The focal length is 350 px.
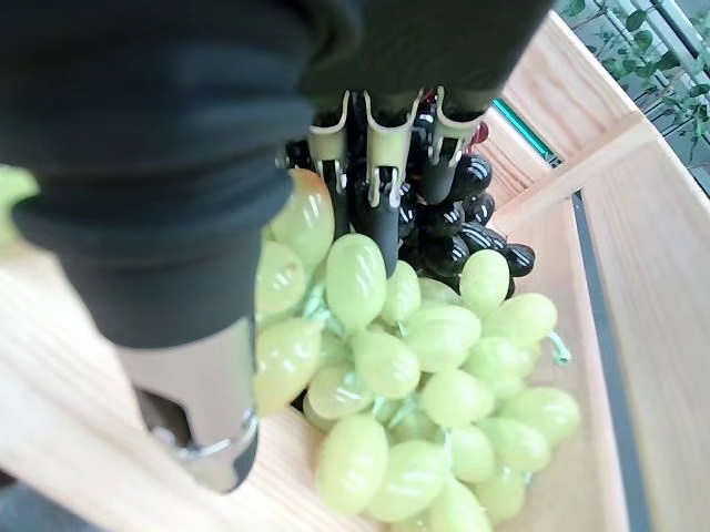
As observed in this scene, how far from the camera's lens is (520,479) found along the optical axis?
155 millimetres

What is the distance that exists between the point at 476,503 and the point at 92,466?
14.6 centimetres

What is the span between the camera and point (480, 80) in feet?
0.26

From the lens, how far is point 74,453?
10.7cm

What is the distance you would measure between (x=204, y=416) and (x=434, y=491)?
0.11 meters

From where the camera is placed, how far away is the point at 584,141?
0.37 metres

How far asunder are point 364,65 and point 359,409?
120 mm

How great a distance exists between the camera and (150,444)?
4.67 inches

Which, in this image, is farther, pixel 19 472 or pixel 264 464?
pixel 264 464

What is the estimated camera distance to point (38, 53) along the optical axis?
36 mm

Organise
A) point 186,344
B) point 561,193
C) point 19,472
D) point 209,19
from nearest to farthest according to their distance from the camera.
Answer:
point 209,19 → point 186,344 → point 19,472 → point 561,193

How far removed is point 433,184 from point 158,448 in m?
0.14

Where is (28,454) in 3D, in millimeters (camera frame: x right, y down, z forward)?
(-91, 50, 102)

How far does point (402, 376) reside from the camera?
13.2 cm

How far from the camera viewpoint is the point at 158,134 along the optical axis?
0.134 feet

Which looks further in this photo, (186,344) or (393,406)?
(393,406)

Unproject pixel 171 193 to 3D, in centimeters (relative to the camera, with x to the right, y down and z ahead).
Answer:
(-2.2, -1.2, 4.7)

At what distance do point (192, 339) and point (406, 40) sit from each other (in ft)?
0.22

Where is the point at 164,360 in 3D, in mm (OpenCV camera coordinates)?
(-31, 14, 62)

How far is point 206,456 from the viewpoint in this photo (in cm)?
7.9

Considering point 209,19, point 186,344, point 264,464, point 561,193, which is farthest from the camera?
point 561,193
